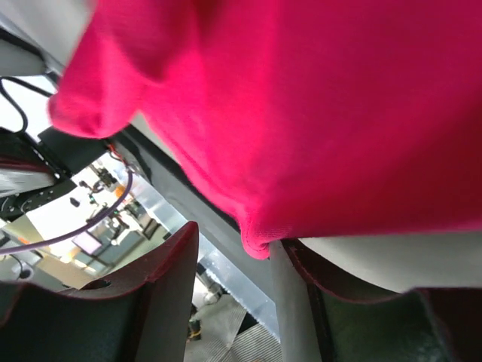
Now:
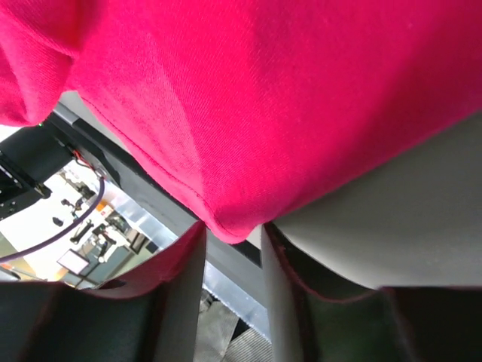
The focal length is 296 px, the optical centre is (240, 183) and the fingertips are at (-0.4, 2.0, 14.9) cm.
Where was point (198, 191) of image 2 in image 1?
[247, 208]
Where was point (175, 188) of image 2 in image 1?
[222, 201]
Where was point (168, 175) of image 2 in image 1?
[218, 190]
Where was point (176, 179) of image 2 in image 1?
[227, 195]
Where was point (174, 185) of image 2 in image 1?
[221, 198]
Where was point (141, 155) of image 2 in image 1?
[192, 167]
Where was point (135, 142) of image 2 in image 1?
[190, 155]
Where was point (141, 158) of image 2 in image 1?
[191, 170]
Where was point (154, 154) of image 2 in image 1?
[207, 170]
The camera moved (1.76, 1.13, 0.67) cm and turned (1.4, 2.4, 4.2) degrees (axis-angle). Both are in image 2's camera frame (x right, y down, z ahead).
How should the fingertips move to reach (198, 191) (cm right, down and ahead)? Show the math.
Match in image 1: (247, 208)
Lens distortion: small
With the camera's turn undone = (247, 208) rotated by (-1.4, -2.4, -4.2) degrees = (237, 215)
Disparity in x = 237 - 198 = 39 px
Pixels from centre = 237 - 240 = -3 px
Depth = (focal length * move right - pixels from centre * move ahead) / disparity = (296 * 1.76 - (-3) * 0.67) / 39 = (520.96 - (-2.01)) / 39 = 522.97 / 39 = 13.4 cm
Right of the camera = (x - centre x) * depth / focal length = (198 - 240) * 13.4 / 296 = -1.9 cm
Down from the camera = (y - centre y) * depth / focal length = (191 - 183) * 13.4 / 296 = 0.4 cm
Offset = (right, down, depth) - fingertips = (-1.9, 0.4, 13.4) - (-0.4, 2.0, 14.9) = (-1.5, -1.6, -1.5) cm
Would closing now pinch that exact spot? no
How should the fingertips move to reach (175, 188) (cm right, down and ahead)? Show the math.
Match in image 1: (222, 201)
Lens distortion: small
With the camera's turn undone = (222, 201) rotated by (-1.4, -2.4, -4.2) degrees = (211, 210)
Disparity in x = 211 - 175 = 36 px
Pixels from centre = 211 - 240 = -29 px
Depth = (focal length * move right - pixels from centre * move ahead) / disparity = (296 * 1.76 - (-29) * 0.67) / 36 = (520.96 - (-19.43)) / 36 = 540.39 / 36 = 15.0 cm
Right of the camera = (x - centre x) * depth / focal length = (175 - 240) * 15.0 / 296 = -3.3 cm
Down from the camera = (y - centre y) * depth / focal length = (188 - 183) * 15.0 / 296 = 0.3 cm
Offset = (right, down, depth) - fingertips = (-3.3, 0.3, 15.0) - (-0.4, 2.0, 14.9) = (-2.9, -1.7, 0.1) cm
Would closing now pinch that exact spot? maybe
